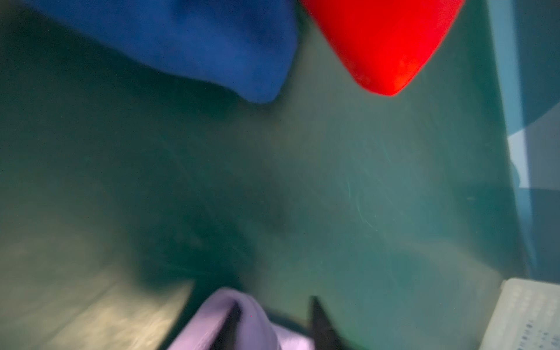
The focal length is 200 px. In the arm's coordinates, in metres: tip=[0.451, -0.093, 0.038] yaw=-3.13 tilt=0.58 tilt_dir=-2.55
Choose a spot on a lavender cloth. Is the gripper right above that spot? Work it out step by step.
Lavender cloth: at (213, 310)
Going straight down, the gripper lands at: (254, 273)
Error right in the image ≈ -0.025 m
Error up in the image ≈ -0.010 m
Image right, in the arm's axes = (cos(yaw), sin(yaw)) = (cos(-3.13), sin(-3.13)) = (-1.000, -0.012)
Image up, in the arm's axes = (-sin(yaw), cos(yaw)) = (0.012, -1.000)
Move = error right × image right + error up × image up = -0.025 × (-1.000, -0.012) + (-0.010) × (0.012, -1.000) = (0.025, 0.010) m
Goal = tip + move = (0.451, -0.093) + (0.025, 0.010) = (0.476, -0.083) m
Length of the move = √(0.025² + 0.010²) = 0.027 m
Lined up (within 0.02 m)? 0.027 ≥ 0.02, so no
